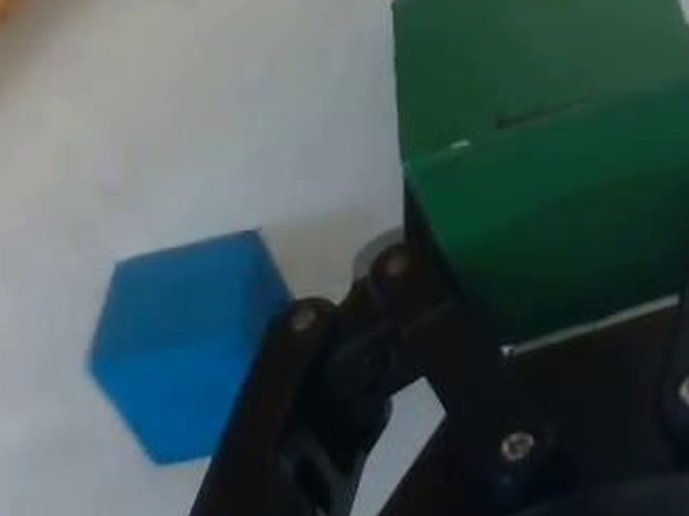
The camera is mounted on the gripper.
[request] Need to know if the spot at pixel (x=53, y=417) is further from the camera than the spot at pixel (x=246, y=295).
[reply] yep
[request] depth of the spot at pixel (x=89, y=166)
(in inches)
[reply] 15.6
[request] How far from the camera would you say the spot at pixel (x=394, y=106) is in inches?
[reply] 14.8
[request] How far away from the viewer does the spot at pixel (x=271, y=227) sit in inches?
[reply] 16.1
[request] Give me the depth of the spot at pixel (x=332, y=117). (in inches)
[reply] 15.0
